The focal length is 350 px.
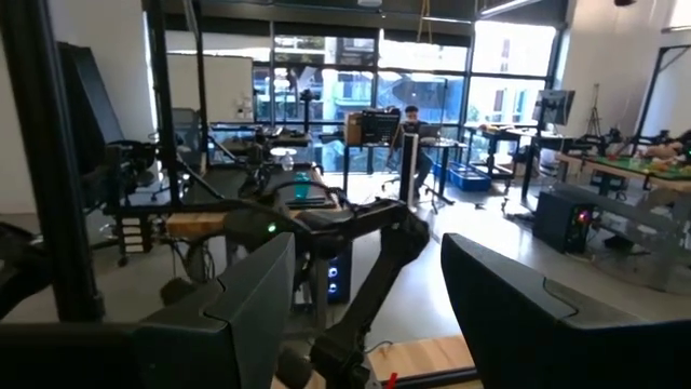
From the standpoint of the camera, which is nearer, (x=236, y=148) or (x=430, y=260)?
(x=236, y=148)

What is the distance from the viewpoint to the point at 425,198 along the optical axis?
463.1 cm

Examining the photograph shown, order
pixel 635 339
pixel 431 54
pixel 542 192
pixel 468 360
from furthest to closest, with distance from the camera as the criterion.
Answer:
pixel 431 54 > pixel 542 192 > pixel 468 360 > pixel 635 339

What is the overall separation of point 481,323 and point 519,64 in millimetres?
5906

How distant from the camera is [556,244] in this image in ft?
10.815

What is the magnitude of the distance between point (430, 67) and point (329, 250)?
5018 mm

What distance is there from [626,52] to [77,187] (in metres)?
5.992

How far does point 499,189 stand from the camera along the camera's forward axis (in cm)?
505.9

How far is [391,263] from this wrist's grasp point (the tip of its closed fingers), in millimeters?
536

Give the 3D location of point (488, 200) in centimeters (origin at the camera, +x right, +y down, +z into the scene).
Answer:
(190.0, 12.0, 459.7)

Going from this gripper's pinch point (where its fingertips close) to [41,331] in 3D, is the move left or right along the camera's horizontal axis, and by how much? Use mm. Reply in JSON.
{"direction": "left", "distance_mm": 41}

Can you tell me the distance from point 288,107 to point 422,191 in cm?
215.1

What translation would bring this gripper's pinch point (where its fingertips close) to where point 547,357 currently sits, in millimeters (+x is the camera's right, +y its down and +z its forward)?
(26, 11, -48)

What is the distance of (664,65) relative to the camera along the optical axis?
3374 mm

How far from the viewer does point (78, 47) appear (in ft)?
13.076

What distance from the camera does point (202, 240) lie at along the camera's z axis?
146.6 cm

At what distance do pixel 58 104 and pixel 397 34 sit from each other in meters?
4.978

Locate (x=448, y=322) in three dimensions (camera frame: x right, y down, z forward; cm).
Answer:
(67.2, 83.7, 224.0)

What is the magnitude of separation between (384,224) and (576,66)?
17.568 ft

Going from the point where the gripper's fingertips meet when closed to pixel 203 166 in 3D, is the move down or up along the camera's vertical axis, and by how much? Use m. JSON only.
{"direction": "up", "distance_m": 0.174}

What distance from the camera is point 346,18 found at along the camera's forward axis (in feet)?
15.269

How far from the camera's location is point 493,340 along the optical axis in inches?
3.06

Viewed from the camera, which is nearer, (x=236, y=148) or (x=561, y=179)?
(x=236, y=148)

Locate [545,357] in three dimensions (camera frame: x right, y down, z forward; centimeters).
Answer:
(3.6, 2.9, 6.2)

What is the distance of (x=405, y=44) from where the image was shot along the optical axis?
15.872 feet

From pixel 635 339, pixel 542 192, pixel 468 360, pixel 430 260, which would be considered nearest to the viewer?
pixel 635 339

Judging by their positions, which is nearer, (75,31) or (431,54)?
(75,31)
